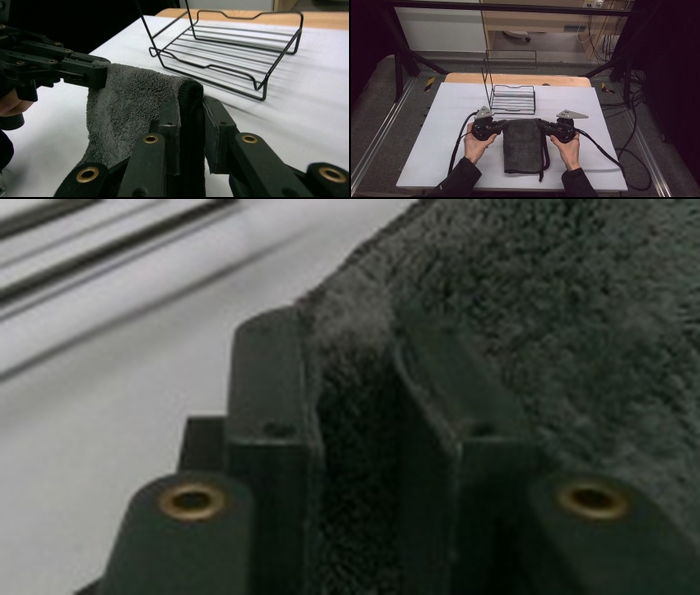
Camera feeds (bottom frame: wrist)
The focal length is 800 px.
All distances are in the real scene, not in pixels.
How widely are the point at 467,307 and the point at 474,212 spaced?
15mm

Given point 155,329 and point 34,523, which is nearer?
point 34,523

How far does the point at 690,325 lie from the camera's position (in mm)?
144

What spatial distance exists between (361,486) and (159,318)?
0.158 meters

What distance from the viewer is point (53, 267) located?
9.42 inches

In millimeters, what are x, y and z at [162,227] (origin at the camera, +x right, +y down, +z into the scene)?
(-64, -58, 262)

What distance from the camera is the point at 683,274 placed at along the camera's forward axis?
0.143 meters

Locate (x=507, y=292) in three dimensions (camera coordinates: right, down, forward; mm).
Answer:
(23, -15, 118)

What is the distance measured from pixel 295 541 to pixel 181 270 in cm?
19.2

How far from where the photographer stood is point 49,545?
0.626ft

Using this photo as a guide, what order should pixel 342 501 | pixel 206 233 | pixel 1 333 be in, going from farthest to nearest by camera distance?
pixel 206 233 > pixel 1 333 > pixel 342 501

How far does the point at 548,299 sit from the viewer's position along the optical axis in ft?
0.406

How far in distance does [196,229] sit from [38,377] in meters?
0.081

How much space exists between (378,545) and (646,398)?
61 millimetres

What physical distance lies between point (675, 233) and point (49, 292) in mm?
175

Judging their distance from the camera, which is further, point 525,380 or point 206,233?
point 206,233

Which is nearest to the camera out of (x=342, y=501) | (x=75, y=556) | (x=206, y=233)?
(x=342, y=501)

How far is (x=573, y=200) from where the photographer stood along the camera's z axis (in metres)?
0.129

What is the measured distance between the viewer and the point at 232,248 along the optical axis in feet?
0.877

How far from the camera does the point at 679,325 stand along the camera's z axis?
14.2cm

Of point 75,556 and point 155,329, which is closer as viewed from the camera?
point 75,556

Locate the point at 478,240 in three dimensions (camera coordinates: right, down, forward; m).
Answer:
(0.018, -0.022, 0.114)

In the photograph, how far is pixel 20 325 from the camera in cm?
22.4
